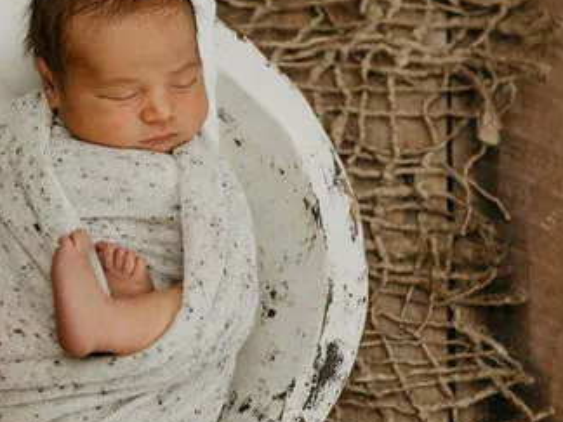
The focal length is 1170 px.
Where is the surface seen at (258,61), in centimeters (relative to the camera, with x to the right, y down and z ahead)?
(-2, -13, 100)

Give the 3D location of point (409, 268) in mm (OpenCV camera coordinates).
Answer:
(117, 54, 1109)

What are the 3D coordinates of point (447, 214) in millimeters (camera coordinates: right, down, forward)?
(155, 4, 1133)

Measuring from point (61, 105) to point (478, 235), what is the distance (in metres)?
0.42

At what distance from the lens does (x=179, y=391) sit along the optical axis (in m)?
0.93

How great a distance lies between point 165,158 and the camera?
3.16ft

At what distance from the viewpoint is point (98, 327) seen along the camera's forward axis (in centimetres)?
88

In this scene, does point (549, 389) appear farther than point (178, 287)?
Yes

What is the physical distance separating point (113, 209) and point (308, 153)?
6.6 inches

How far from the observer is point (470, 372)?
1.11 meters

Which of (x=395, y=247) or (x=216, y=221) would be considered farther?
(x=395, y=247)

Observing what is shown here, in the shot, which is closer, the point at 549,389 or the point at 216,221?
the point at 216,221

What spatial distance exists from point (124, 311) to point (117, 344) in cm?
3

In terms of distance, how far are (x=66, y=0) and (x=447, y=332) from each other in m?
0.48

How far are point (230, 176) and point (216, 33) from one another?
0.12 meters

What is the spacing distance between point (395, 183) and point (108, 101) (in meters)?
0.33

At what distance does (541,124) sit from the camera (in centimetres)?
117

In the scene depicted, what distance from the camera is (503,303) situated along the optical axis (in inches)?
43.9

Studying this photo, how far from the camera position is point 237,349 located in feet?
3.16

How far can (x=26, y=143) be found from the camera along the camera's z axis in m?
0.95

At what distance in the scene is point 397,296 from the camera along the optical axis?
111cm
